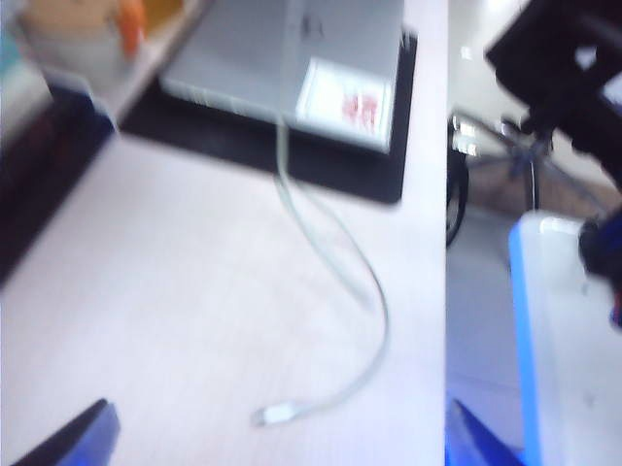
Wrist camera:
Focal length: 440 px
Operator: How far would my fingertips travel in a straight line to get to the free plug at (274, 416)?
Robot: 21.3 centimetres
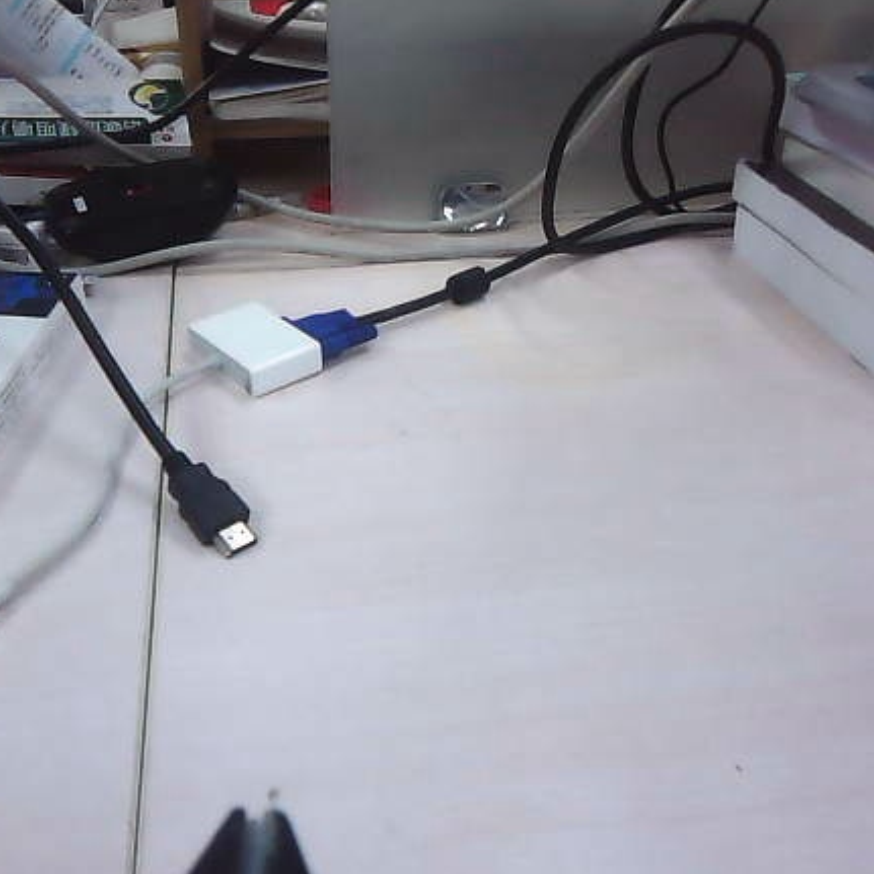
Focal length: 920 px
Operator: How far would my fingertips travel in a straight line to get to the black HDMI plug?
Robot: 24.0 centimetres
